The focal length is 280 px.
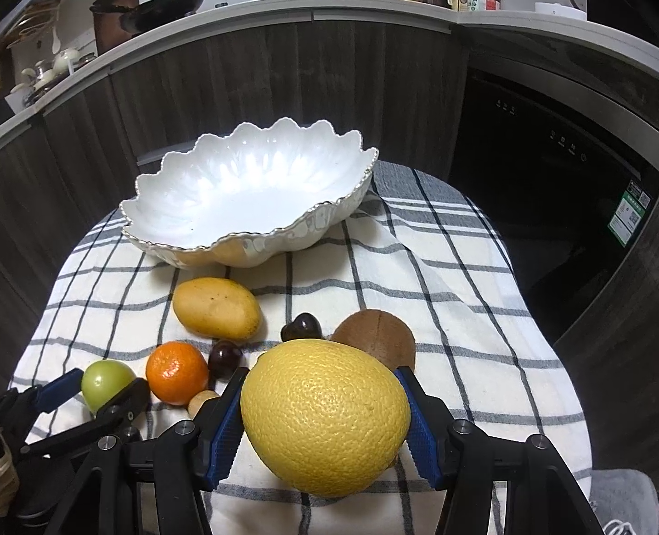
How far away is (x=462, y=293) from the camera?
233 millimetres

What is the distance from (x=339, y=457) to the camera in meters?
0.063

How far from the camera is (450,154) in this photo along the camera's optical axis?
760 mm

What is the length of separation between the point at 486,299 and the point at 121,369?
300 mm

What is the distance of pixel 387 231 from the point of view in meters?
0.282

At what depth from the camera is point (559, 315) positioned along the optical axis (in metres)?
0.376

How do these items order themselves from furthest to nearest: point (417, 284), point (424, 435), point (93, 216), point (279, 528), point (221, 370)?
point (93, 216) → point (417, 284) → point (221, 370) → point (279, 528) → point (424, 435)

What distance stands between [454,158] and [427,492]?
0.837 metres

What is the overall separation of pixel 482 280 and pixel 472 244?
53 mm

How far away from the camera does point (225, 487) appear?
0.410 ft

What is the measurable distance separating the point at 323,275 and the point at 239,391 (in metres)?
0.166

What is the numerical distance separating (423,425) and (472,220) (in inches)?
11.83

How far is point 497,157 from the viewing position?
53.1 cm

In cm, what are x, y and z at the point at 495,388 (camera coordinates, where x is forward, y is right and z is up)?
(16.8, 12.3, -8.5)

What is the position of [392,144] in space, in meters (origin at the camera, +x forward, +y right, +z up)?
(0.768, 0.186, 0.365)

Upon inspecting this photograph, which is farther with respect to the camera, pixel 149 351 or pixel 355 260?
pixel 355 260

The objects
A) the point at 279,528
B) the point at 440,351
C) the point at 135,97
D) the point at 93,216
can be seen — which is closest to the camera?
the point at 279,528

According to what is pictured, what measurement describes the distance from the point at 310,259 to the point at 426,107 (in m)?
0.676

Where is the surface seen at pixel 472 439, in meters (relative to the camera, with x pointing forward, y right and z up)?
(0.061, 0.041, -0.047)

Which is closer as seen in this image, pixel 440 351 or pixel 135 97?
pixel 440 351

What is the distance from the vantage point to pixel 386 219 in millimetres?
304

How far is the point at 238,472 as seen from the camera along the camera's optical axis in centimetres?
13.3
